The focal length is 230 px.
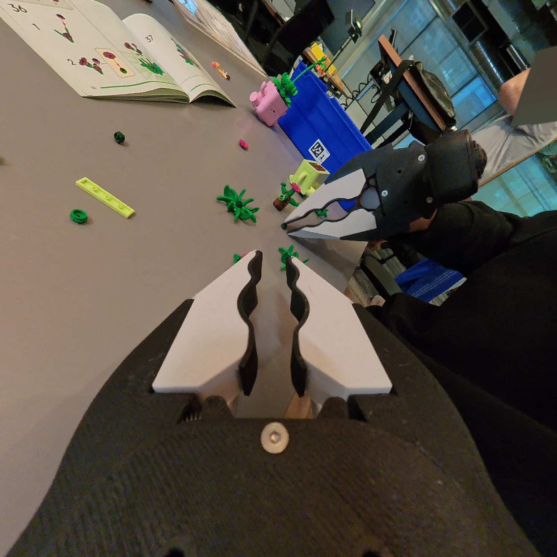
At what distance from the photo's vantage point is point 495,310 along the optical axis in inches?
9.14

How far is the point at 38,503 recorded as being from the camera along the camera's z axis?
0.262 ft

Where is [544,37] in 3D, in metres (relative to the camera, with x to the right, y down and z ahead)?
(3.596, -3.251, 3.153)

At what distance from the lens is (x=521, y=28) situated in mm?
3298

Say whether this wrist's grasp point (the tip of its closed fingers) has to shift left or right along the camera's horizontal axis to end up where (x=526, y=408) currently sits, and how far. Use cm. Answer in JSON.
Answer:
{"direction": "right", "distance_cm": 18.8}

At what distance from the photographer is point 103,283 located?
0.13m

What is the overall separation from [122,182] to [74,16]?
0.18 metres

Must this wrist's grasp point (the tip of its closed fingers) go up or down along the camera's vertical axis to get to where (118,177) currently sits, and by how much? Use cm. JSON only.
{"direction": "up", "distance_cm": 5.7}

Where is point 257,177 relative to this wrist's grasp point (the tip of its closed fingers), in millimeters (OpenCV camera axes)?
(-28, -120, 161)

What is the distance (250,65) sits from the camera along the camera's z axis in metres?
0.59

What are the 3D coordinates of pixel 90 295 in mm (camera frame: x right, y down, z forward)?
(-96, 9, 120)

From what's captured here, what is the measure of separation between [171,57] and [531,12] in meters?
5.73

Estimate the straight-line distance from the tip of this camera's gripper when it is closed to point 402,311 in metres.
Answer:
0.23

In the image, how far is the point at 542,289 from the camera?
21.6 cm

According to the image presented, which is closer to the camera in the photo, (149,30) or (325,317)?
(325,317)

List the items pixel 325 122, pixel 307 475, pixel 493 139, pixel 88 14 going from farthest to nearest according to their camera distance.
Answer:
pixel 493 139 > pixel 325 122 > pixel 88 14 > pixel 307 475

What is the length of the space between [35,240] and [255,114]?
434mm

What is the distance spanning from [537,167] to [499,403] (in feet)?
22.31

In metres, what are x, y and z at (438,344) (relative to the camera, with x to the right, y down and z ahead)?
(0.169, 0.070, 0.247)

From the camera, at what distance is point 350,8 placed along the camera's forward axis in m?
4.42

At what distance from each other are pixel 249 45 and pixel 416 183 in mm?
2350

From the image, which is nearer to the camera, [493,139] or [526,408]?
[526,408]

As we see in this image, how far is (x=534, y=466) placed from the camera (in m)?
0.15

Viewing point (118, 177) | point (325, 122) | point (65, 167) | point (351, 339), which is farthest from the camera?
point (325, 122)

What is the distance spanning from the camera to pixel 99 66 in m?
0.20

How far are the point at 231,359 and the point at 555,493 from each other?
226 millimetres

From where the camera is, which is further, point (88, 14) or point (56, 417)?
point (88, 14)
